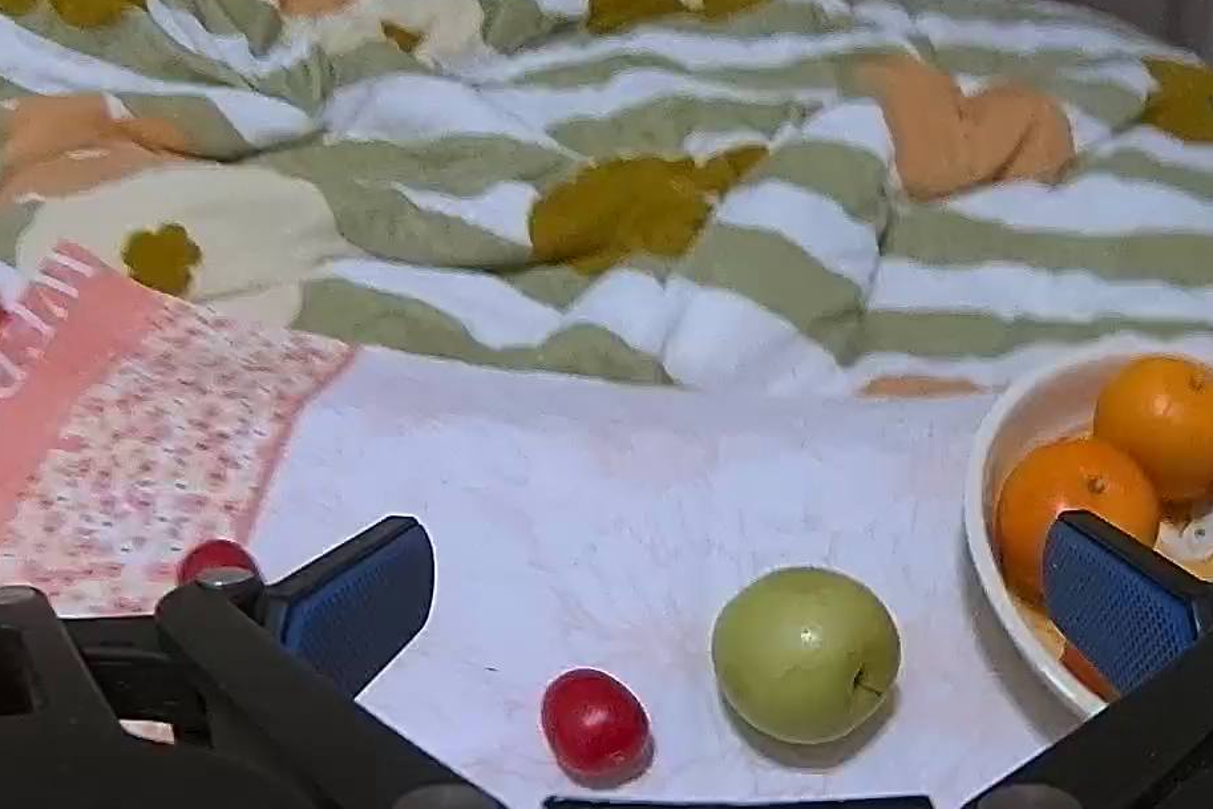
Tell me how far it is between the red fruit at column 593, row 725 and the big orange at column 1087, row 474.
Estimated: 17.8 cm.

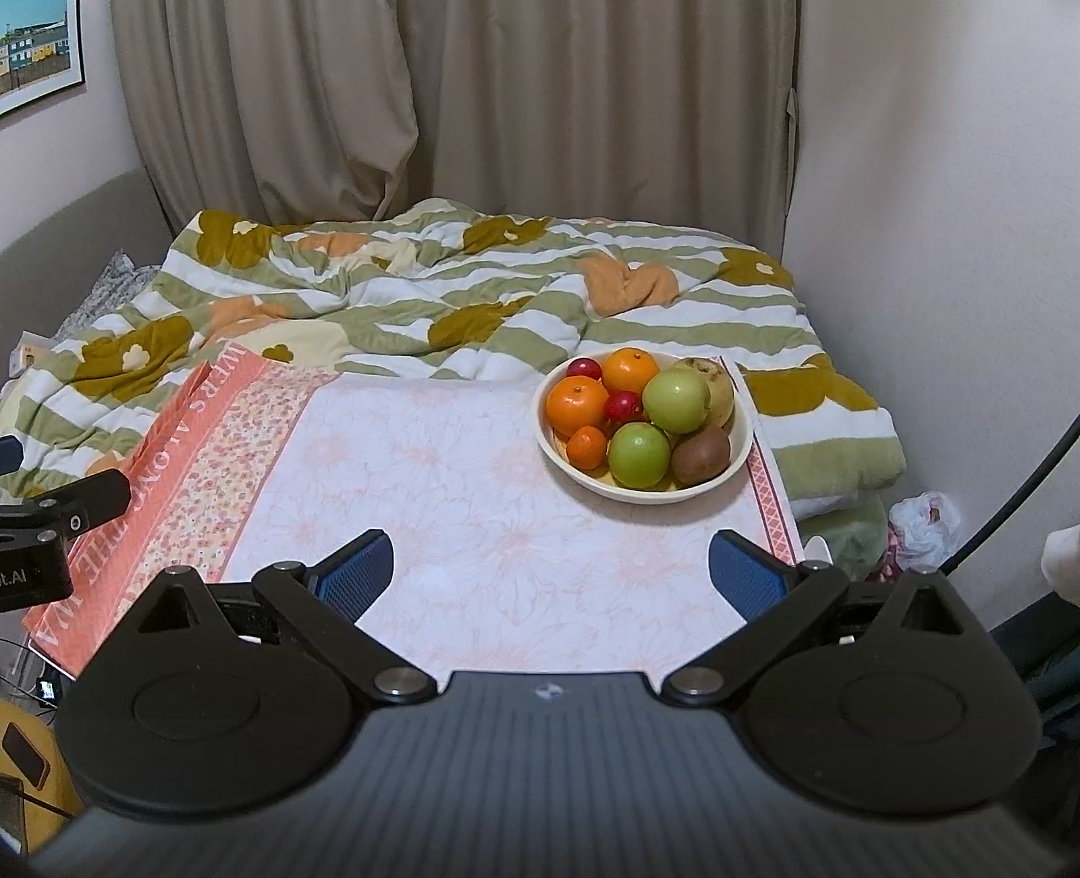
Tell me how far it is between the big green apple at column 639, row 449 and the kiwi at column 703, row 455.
Estimated: 5.1 cm.

